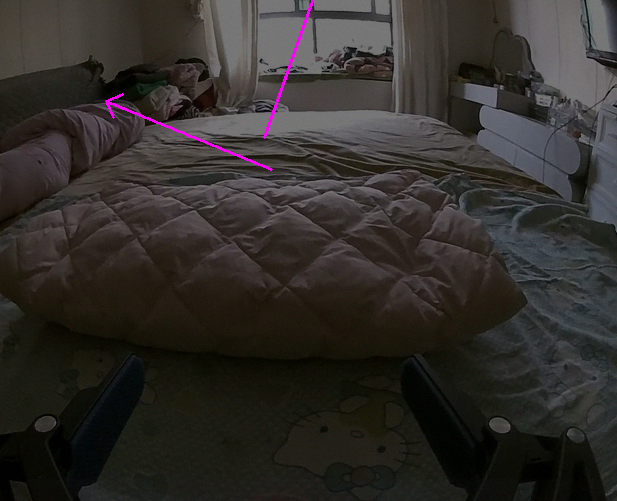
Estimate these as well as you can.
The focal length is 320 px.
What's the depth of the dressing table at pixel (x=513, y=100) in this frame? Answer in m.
1.67 m
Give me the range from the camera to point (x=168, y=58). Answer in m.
2.41 m
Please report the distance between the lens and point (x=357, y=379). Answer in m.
0.26 m
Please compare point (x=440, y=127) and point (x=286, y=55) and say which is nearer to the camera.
point (x=440, y=127)
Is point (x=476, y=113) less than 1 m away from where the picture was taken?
nope
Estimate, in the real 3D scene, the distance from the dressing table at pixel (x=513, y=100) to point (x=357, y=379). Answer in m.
2.29 m
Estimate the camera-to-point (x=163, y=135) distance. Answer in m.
1.35 m
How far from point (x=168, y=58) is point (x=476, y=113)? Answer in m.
2.85 m
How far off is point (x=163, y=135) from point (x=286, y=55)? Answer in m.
2.16 m
